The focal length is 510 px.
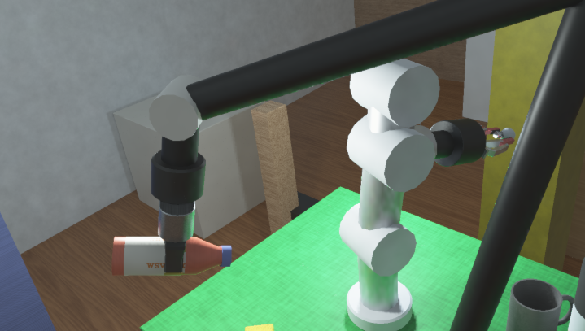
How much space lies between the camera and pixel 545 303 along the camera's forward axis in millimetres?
934

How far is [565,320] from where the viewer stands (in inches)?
36.56

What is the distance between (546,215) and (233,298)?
122.6 cm

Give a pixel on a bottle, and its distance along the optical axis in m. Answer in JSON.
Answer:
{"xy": [154, 256], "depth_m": 0.687}

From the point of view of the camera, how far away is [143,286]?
94.94 inches

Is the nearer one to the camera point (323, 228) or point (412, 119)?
point (412, 119)

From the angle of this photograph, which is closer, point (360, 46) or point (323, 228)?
point (360, 46)

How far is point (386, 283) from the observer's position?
0.96 m

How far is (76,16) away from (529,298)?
100.17 inches

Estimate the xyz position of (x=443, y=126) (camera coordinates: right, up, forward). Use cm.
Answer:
(26.7, 6.9, 90.4)

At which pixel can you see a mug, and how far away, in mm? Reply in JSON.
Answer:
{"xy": [532, 323], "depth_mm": 878}

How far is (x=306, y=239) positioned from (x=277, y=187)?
971 millimetres

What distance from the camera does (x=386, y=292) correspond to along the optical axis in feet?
3.17

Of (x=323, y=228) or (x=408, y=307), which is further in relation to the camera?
(x=323, y=228)

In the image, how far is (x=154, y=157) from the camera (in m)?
0.64

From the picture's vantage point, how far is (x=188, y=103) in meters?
0.58

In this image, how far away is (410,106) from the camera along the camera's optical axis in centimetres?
78.7

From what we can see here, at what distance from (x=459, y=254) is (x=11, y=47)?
2.31 m

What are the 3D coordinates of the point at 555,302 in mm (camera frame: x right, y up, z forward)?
(465, -242, 909)
